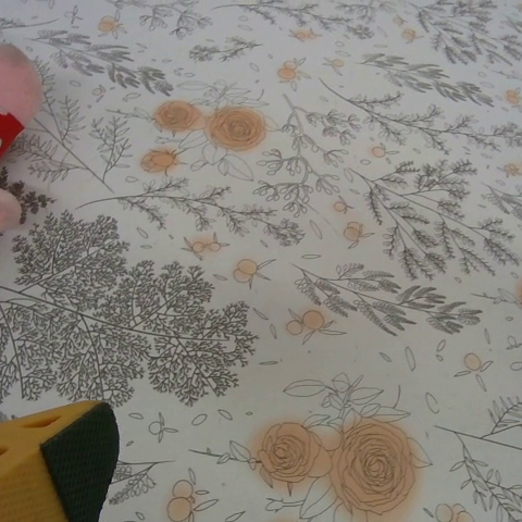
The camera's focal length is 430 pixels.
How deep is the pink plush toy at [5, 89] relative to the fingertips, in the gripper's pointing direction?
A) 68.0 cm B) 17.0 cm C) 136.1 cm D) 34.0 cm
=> B
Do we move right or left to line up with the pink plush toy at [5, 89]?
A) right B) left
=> B
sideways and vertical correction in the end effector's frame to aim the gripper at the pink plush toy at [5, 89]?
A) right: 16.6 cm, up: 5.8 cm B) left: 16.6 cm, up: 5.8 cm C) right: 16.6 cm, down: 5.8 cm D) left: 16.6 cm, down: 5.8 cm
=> B
